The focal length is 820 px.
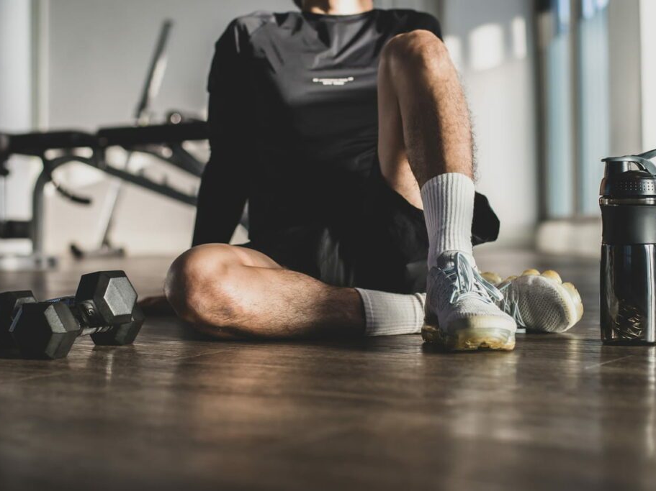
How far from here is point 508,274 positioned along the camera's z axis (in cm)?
286

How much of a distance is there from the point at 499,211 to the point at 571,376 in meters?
5.47

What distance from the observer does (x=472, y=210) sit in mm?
1118

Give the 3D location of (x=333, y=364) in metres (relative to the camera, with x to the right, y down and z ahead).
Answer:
(0.01, 0.14, 0.96)

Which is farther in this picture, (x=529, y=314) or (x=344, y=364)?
(x=529, y=314)

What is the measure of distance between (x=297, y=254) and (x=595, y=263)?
8.98 ft

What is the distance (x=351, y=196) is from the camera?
137 cm

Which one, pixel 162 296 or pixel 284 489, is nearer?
pixel 284 489

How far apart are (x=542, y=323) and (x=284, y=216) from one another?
17.8 inches

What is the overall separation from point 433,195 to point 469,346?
0.72ft

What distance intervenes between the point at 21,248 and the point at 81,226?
6.21 ft

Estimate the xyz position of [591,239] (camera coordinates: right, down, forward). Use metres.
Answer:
(1.54, -0.04, 4.80)

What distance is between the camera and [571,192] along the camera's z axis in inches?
219

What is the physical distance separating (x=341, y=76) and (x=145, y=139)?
2290mm

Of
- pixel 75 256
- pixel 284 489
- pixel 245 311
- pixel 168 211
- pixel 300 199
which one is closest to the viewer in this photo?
pixel 284 489

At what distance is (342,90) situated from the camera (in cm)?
144

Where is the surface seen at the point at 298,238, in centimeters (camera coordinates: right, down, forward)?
(-5, -1, 133)

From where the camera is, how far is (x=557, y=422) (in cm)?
64

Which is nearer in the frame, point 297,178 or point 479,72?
point 297,178

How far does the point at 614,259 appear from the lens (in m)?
1.03

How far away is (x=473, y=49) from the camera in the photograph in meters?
6.15

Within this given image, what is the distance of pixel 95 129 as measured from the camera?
6732 millimetres

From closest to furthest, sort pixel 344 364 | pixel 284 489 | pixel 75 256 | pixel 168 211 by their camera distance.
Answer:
1. pixel 284 489
2. pixel 344 364
3. pixel 75 256
4. pixel 168 211
